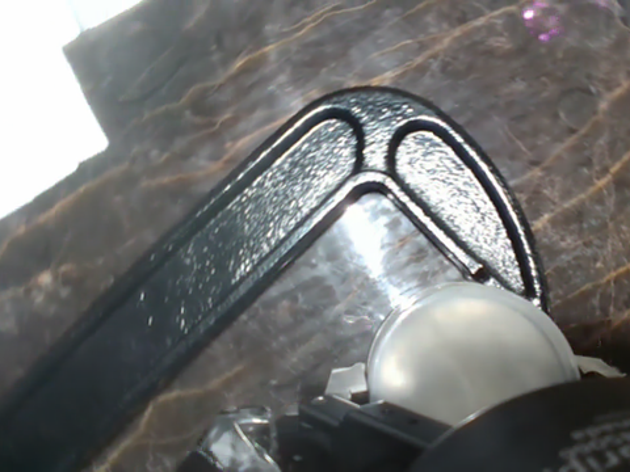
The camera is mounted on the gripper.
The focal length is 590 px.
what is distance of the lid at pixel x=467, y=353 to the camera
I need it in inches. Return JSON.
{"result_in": 7.3}

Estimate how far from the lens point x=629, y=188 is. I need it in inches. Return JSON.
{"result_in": 9.9}

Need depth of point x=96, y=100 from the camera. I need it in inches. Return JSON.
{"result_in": 11.3}

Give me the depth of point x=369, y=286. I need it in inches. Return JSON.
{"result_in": 10.4}

